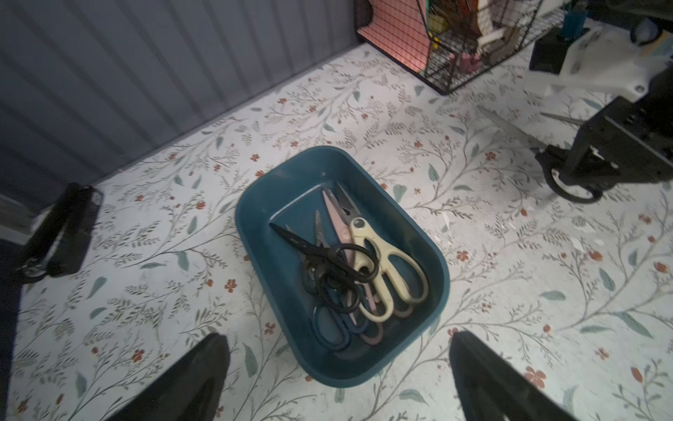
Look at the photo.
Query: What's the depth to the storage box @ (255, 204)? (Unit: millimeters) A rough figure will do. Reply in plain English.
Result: The photo places the storage box @ (255, 204) at a depth of 318 mm.
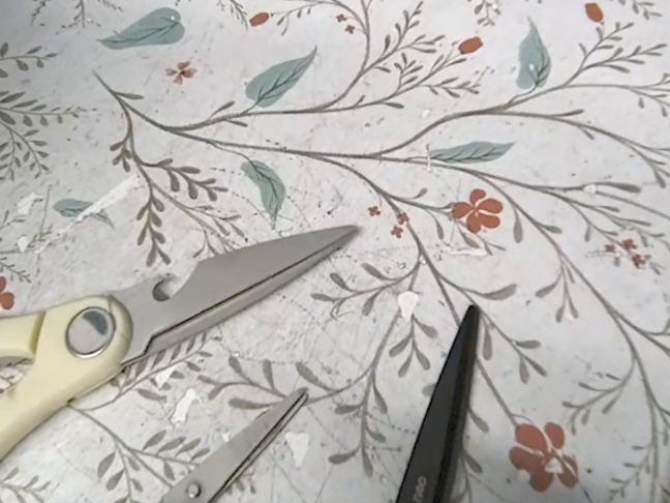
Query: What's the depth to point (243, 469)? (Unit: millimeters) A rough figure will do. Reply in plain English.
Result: The photo places point (243, 469) at a depth of 204 mm.
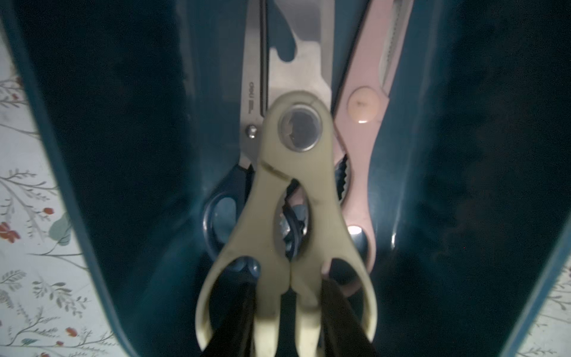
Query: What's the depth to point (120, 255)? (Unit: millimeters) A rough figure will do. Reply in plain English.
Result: The photo places point (120, 255) at a depth of 87 mm.
